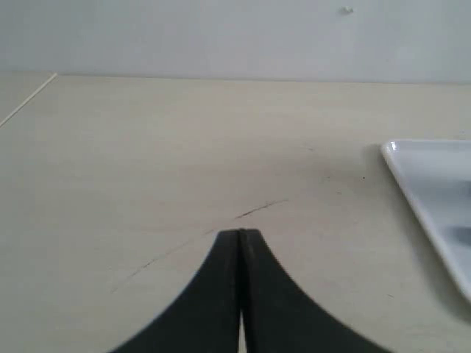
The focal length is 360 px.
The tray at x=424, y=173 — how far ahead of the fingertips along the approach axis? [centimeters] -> 30.7 centimeters
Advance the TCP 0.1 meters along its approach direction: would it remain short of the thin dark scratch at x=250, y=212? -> yes
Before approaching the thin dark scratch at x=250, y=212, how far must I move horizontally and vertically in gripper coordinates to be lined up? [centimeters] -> 1.6 centimeters to the right and 11.5 centimeters down
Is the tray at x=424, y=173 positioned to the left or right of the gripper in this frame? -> right
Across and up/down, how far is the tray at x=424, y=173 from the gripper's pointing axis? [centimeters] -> 22.7 centimeters to the right and 9.8 centimeters down
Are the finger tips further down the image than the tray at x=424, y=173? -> yes
